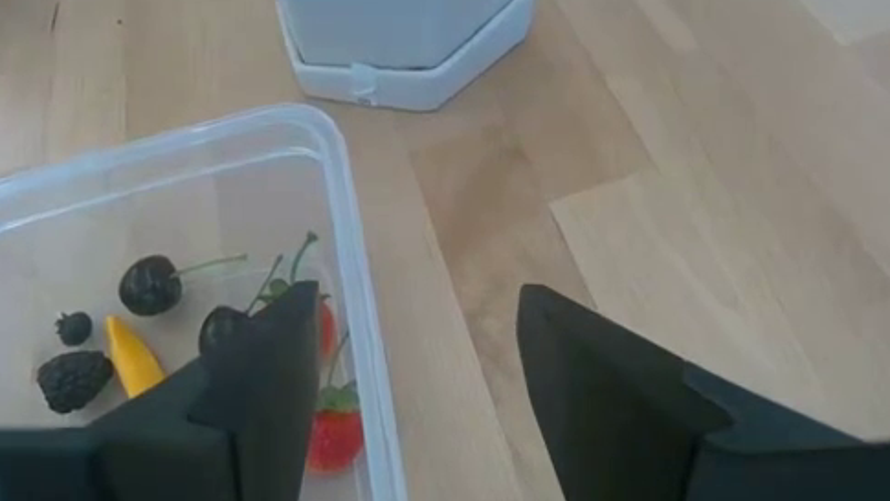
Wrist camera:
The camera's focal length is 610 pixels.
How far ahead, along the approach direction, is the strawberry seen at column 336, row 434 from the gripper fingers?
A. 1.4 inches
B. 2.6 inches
B
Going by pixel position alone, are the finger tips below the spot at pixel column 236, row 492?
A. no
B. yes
A
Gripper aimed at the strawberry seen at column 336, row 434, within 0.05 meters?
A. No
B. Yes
A
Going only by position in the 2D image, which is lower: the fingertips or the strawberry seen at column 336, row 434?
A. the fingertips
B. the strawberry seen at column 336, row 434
B
